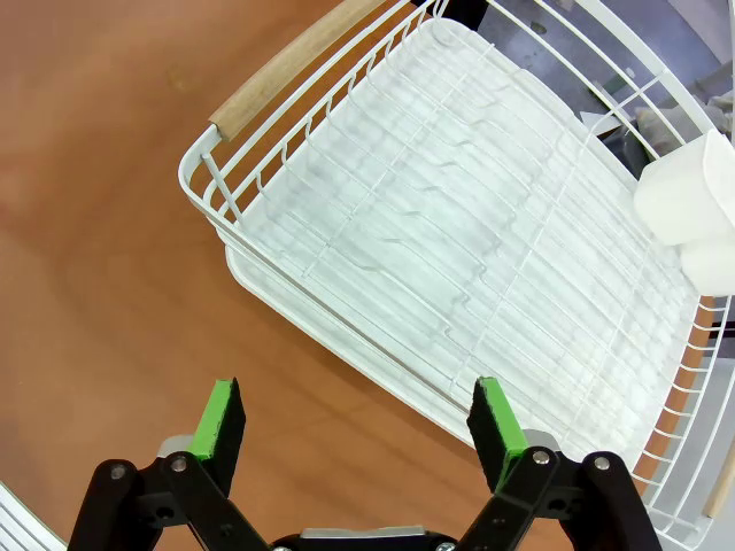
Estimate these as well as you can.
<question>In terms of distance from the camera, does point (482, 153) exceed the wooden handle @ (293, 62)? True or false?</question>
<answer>True</answer>
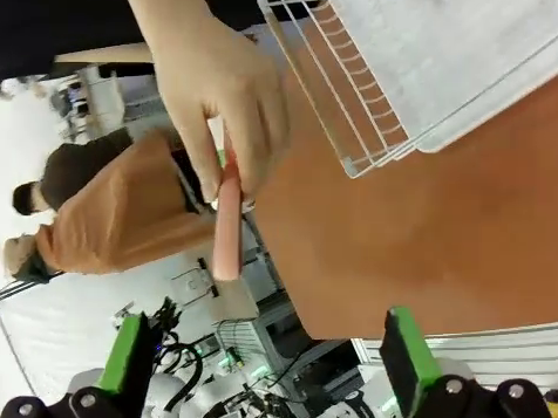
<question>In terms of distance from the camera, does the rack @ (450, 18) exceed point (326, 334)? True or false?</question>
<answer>False</answer>
